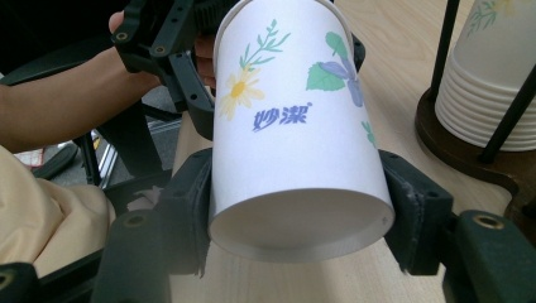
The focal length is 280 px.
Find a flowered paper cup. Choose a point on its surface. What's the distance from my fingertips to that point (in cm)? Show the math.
Where the fingertips would meet: at (289, 167), depth ≈ 11.2 cm
Flowered paper cup: at (297, 138), depth ≈ 6.8 cm
Forward = object depth - fingertip depth = 6.8 - 11.2 = -4.4 cm
Right of the fingertips ≈ -0.1 cm
Down from the fingertips ≈ -1.0 cm
Total distance = sqrt(forward^2 + right^2 + down^2) = sqrt((-4.4)^2 + (-0.1)^2 + (-1.0)^2) = 4.5 cm
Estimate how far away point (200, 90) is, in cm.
11.8
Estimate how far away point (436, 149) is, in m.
0.188
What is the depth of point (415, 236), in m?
0.072
